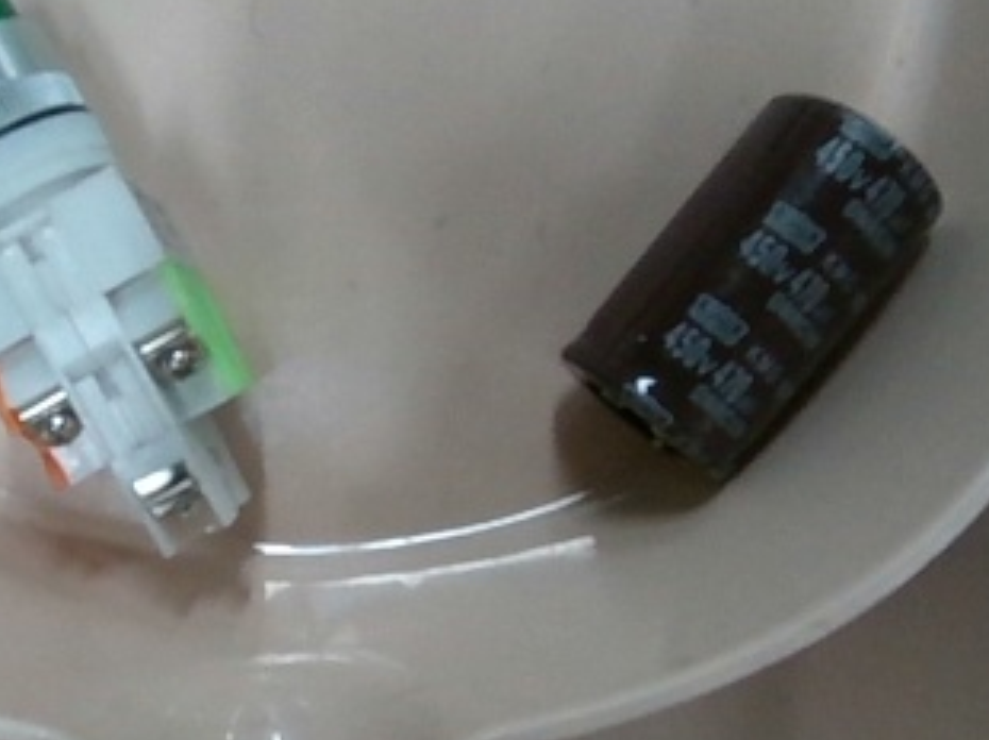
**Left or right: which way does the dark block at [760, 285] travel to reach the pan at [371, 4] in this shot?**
left

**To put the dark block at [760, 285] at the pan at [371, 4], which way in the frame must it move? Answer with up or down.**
up

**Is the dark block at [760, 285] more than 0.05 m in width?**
no

